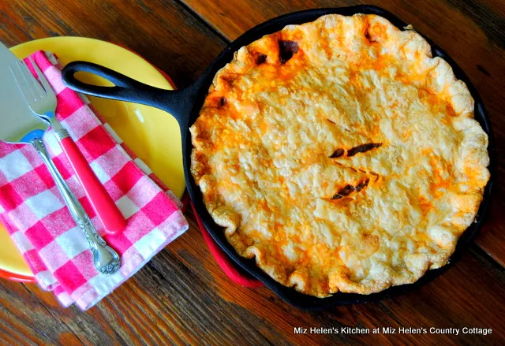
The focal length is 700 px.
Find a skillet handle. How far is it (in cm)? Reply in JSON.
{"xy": [131, 90], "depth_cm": 61.9}
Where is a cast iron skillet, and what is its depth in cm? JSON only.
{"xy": [192, 106], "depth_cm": 61.6}
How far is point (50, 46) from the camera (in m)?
0.69
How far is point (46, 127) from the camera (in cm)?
66.0
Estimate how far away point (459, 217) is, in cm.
60.2
